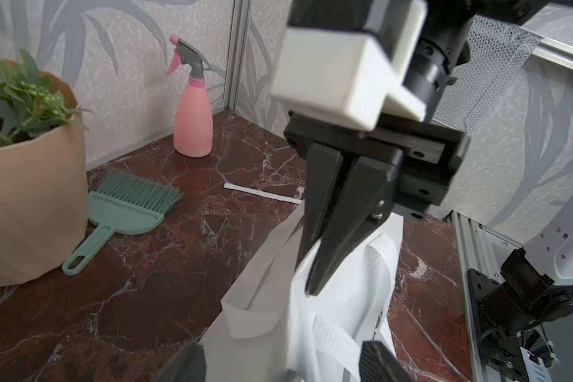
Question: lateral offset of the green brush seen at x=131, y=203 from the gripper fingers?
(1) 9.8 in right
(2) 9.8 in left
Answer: 2

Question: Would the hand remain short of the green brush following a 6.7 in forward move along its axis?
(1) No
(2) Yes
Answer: 2

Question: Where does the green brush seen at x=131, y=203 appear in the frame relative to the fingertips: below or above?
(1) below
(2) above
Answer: 2

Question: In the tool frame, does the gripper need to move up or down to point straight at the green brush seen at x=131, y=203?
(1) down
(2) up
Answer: 1

